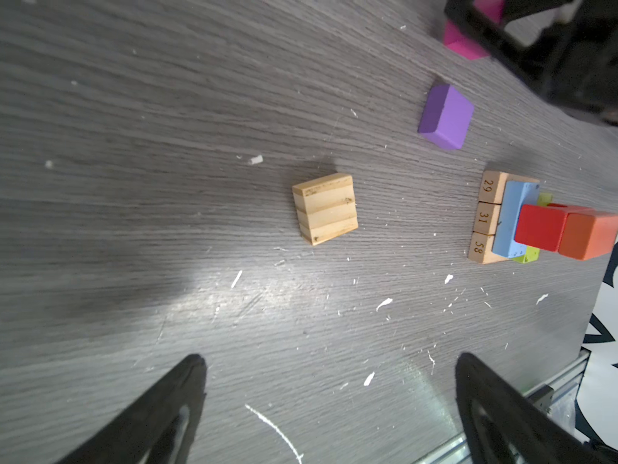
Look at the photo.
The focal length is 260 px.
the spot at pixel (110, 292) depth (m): 0.11
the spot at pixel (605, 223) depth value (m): 0.17
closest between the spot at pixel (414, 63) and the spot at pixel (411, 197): spot at pixel (414, 63)
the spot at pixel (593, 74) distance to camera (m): 0.07
